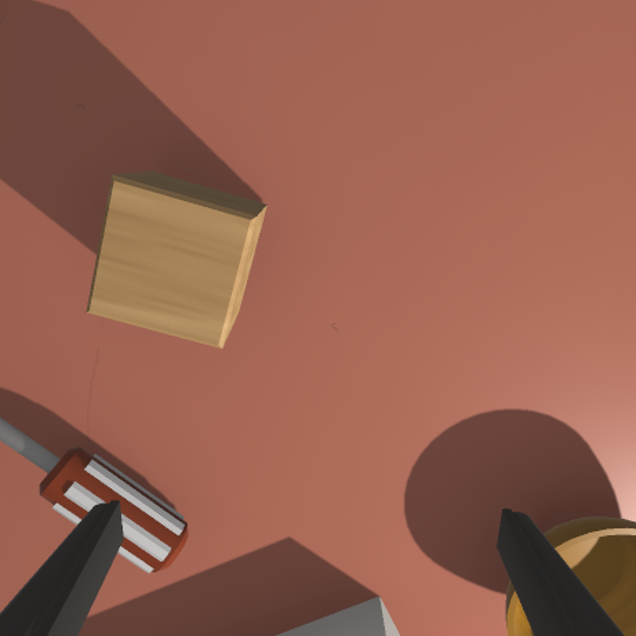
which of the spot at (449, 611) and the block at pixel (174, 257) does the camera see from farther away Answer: the spot at (449, 611)
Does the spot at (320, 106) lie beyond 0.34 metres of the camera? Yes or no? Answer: no
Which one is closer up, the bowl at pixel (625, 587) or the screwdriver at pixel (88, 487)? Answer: the screwdriver
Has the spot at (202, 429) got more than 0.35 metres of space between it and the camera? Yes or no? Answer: no
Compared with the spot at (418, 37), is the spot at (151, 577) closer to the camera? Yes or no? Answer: no
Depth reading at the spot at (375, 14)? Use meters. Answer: 0.188 metres
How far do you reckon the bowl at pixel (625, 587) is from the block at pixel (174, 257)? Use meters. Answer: 0.257 metres
